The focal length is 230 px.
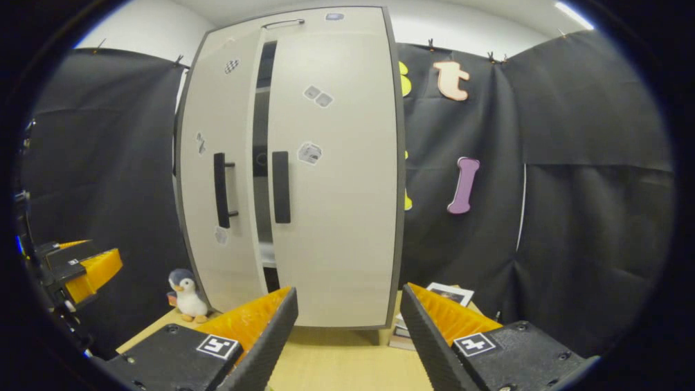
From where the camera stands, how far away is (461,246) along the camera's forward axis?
957 millimetres

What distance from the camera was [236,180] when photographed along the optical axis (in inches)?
13.98

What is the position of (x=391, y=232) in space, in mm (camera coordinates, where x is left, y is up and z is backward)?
(-87, -84, -427)

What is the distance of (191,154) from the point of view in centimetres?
37.9

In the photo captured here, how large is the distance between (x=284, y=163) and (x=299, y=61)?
0.25m

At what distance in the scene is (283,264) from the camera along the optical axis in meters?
0.41

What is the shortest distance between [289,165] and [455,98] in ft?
3.07

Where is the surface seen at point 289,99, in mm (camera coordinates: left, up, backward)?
(110, 208, -374)

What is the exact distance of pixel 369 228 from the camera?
1.380 feet

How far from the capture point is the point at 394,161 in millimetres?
409

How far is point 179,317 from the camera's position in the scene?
49.1 centimetres

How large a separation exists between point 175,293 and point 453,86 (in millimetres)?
1567

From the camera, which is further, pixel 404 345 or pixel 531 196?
pixel 531 196

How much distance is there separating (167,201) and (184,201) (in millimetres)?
660

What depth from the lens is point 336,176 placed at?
0.40 metres

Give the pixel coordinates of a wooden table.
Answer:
(342,378)

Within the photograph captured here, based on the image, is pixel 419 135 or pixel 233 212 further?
pixel 419 135

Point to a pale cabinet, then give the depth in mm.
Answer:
[293, 171], 390 mm
